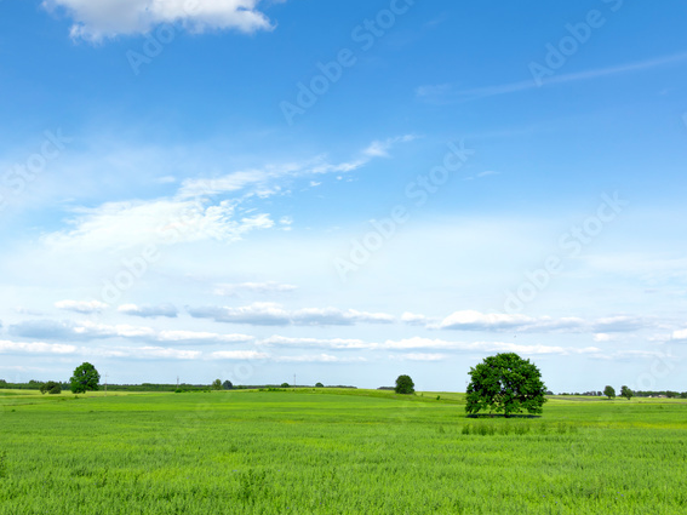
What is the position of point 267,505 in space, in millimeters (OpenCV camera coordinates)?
(-1876, 5864, 13442)

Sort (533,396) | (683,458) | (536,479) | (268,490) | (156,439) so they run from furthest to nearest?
(533,396)
(156,439)
(683,458)
(536,479)
(268,490)

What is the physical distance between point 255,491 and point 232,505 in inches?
78.8

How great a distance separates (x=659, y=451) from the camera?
91.0 feet

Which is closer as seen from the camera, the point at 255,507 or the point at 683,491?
the point at 255,507

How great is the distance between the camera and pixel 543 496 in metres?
15.9

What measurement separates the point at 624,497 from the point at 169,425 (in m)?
35.9

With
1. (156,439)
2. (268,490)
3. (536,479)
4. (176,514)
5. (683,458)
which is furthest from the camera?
(156,439)

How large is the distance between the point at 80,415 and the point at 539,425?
50.2m

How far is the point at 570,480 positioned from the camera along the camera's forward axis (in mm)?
18247

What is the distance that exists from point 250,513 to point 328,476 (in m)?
5.94

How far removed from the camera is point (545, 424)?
4584 centimetres

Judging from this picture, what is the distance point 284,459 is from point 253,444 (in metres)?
6.54

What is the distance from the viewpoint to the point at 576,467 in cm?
2203

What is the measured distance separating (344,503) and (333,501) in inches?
16.3

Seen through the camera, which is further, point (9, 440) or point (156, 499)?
point (9, 440)

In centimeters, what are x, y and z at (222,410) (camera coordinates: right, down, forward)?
(-1692, 2102, 7699)

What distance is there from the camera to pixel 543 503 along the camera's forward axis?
14704 millimetres

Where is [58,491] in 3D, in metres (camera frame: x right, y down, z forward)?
(-7.60, 6.26, 14.44)

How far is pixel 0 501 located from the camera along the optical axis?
13.0 m

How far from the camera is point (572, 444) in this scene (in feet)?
102

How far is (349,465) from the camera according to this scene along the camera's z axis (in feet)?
69.2

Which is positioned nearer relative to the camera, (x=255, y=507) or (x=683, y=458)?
(x=255, y=507)
